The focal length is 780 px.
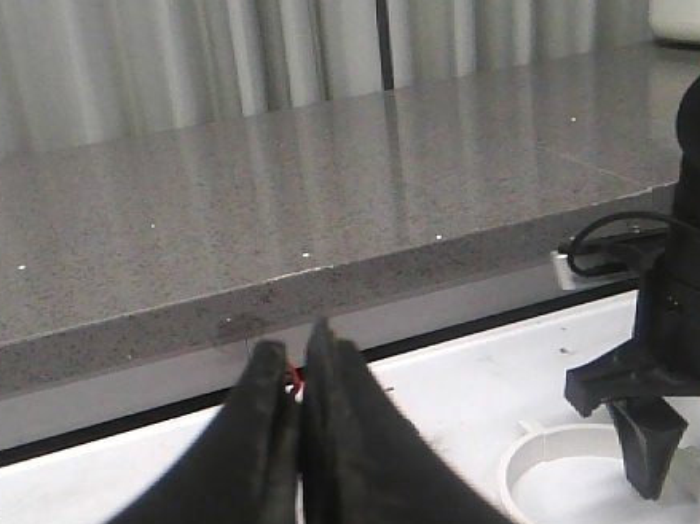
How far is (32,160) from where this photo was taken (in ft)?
3.56

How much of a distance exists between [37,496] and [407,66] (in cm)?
93.8

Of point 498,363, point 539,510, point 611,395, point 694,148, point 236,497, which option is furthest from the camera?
point 498,363

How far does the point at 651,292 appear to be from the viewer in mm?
438

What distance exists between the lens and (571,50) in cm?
139.6

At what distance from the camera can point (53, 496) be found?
1.789 feet

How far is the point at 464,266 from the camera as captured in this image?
0.66m

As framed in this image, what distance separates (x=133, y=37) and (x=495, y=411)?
0.83 m

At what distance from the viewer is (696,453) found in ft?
1.65

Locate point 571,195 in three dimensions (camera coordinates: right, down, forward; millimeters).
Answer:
(197, -60, 709)

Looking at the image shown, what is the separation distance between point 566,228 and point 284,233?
0.803 feet

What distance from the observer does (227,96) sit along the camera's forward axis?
4.005 feet

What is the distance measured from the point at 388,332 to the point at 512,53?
853 mm

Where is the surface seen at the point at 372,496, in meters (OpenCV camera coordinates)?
(0.002, 0.022, 0.075)

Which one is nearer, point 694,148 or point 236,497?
point 236,497

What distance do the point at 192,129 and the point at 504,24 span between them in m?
0.57

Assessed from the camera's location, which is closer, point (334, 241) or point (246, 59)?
point (334, 241)

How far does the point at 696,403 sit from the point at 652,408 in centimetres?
15.4

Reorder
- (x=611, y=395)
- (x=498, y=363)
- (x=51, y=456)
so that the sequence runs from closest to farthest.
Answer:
(x=611, y=395) → (x=51, y=456) → (x=498, y=363)

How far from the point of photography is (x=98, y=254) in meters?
0.70

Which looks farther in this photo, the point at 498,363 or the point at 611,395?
the point at 498,363

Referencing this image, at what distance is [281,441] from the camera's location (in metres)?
0.09

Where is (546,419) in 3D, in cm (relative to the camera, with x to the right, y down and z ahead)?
(13.8, 11.1, 57.1)
